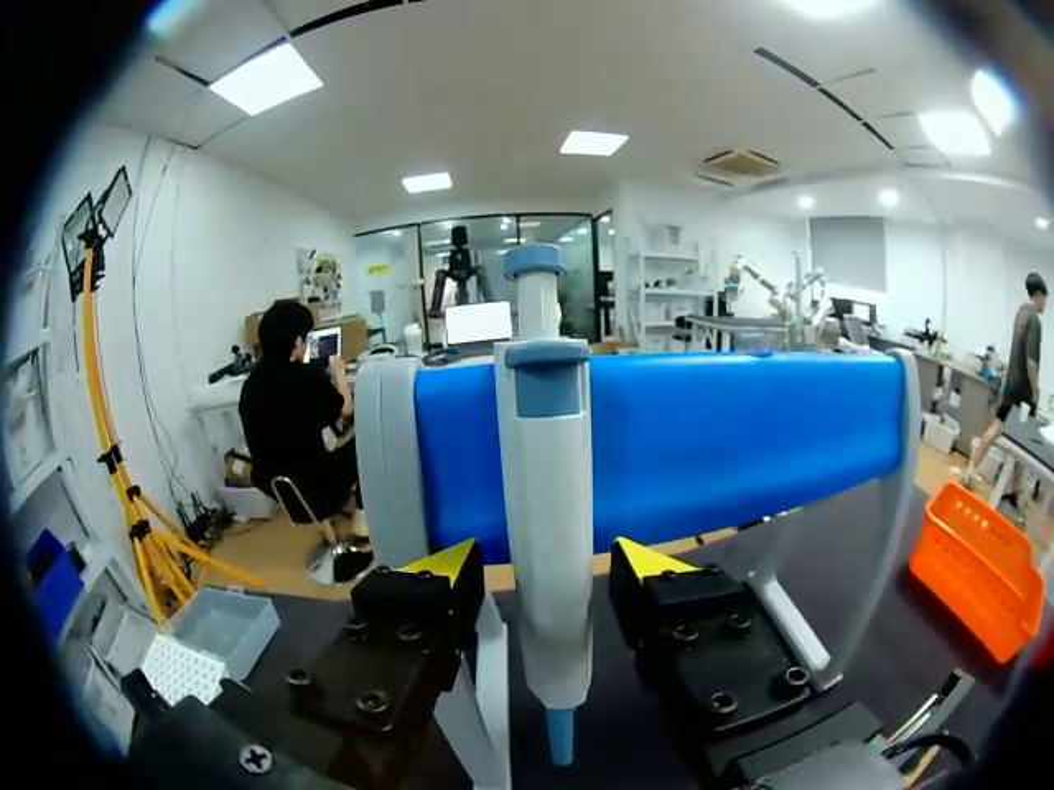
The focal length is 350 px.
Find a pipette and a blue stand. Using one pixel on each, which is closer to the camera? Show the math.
Pipette: pixel (547, 478), depth: about 8.0 cm
Blue stand: pixel (725, 446), depth: about 11.5 cm
Compare the depths: 8.0 < 11.5
Answer: pipette
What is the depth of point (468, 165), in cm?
332.2
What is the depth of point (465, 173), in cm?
359.8
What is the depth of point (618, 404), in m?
0.11
